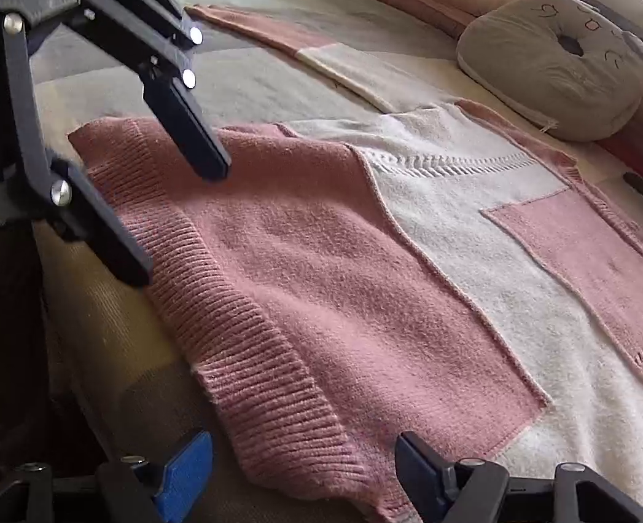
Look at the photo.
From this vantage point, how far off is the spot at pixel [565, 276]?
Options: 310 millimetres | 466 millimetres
310 millimetres
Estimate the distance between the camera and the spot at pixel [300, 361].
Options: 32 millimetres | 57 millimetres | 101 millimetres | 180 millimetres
180 millimetres
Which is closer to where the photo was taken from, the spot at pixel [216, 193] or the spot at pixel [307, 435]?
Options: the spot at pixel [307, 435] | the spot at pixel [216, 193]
the spot at pixel [307, 435]
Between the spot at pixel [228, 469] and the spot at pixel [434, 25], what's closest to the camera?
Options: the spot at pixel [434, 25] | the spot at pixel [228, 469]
the spot at pixel [228, 469]
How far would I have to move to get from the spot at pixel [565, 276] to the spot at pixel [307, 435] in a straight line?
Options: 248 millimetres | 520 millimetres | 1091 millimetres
248 millimetres
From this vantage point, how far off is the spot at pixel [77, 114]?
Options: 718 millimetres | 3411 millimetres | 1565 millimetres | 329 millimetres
329 millimetres
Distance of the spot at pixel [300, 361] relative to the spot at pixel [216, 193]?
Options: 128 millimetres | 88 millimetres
128 millimetres
